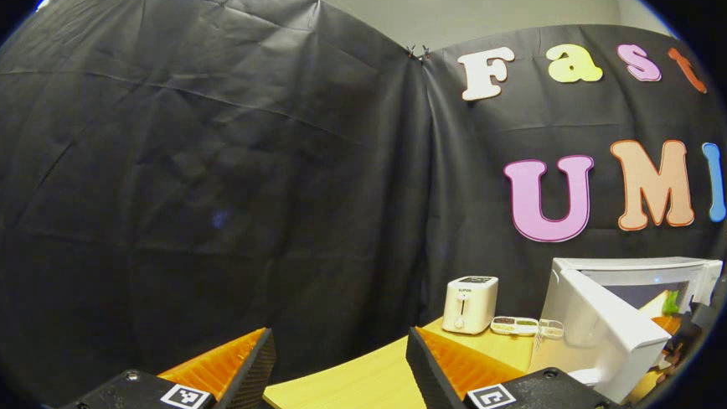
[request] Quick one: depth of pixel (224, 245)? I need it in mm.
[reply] 485 millimetres.
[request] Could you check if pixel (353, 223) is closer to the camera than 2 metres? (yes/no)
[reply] Yes.
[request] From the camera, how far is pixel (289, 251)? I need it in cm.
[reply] 58.6 centimetres.
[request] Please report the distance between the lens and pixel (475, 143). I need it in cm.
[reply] 93.6 centimetres.
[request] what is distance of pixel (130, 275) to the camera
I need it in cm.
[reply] 34.3 centimetres.
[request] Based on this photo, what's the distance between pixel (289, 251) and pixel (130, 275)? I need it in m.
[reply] 0.362 metres.
